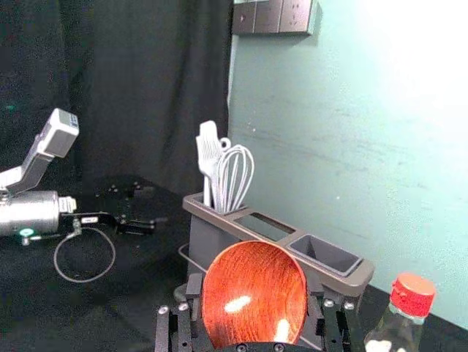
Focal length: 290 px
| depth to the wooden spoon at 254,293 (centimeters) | 16.6 |
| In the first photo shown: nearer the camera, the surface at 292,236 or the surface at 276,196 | surface at 292,236 |
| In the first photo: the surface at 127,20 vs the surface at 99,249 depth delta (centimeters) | 26.2 |
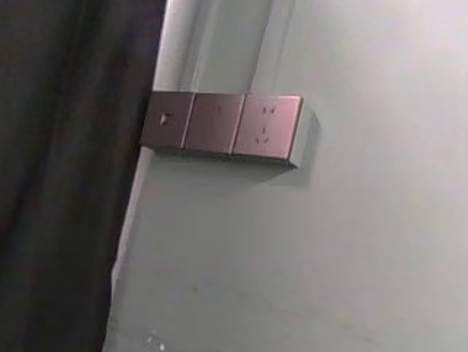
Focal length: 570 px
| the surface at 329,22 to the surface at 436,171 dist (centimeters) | 26.2 |
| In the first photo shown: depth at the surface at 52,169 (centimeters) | 77.1 |
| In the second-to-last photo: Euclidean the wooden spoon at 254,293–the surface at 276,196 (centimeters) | 81.4 |
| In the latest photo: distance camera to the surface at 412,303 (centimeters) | 66.8 |
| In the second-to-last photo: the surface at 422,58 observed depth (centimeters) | 65.6 |
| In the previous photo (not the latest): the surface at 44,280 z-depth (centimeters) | 42.5 |
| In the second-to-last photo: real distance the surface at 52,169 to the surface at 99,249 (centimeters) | 39.2 |
